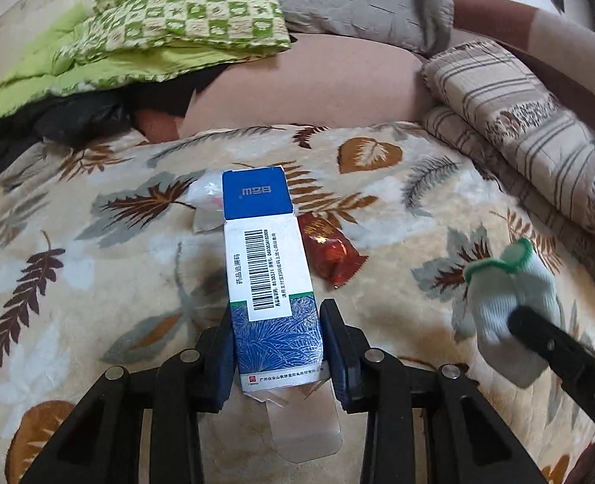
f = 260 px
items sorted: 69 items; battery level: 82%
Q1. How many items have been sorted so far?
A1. 69 items have been sorted so far.

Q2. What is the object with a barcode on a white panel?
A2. It is a cardboard box with Chinese printing on it.

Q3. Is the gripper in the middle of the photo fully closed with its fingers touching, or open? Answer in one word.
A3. Open

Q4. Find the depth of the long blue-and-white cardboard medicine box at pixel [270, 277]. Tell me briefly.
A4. About 105 millimetres.

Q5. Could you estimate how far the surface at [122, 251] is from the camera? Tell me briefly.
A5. Maybe 204 millimetres.

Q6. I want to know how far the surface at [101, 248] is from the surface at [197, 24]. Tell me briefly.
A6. Roughly 407 millimetres in a straight line.

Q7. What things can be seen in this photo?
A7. There is a cardboard box, a shiny red wrapper, a white knitted item, a patterned blanket, cushions, folded bedding and black gripper parts.

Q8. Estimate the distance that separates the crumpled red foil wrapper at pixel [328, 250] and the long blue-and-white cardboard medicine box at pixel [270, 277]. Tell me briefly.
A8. That's roughly 104 millimetres.

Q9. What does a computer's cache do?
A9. It keeps recently or often used data close at hand so it can be reached faster.

